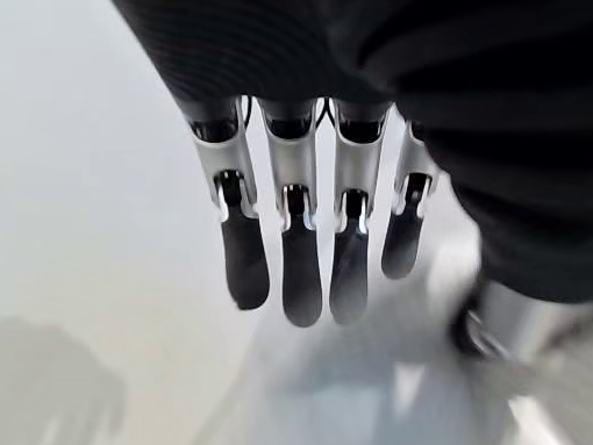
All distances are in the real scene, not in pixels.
Quick check: how far is the spot at (257, 0) from the spot at (247, 164)? Roughly is fine. -> ~7 centimeters
Identify whichever of the spot at (163, 90) and the spot at (257, 0) lies farther from the camera. -> the spot at (163, 90)
Which is farther from the spot the photo was taken from, the spot at (247, 164) or the spot at (421, 41)? -> the spot at (247, 164)
How far does the camera sit from the spot at (543, 173)? Roughly is fine. -> ~6 centimeters
Out of the spot at (421, 201) and the spot at (213, 179), which one is the farther away? -> the spot at (421, 201)
In the actual world, the spot at (163, 90) is how far from the spot at (421, 41)? Roughly is fine. -> ~36 centimeters
Between the spot at (543, 173) and the spot at (421, 201), how far is it? Roughly is fine. -> ~9 centimeters
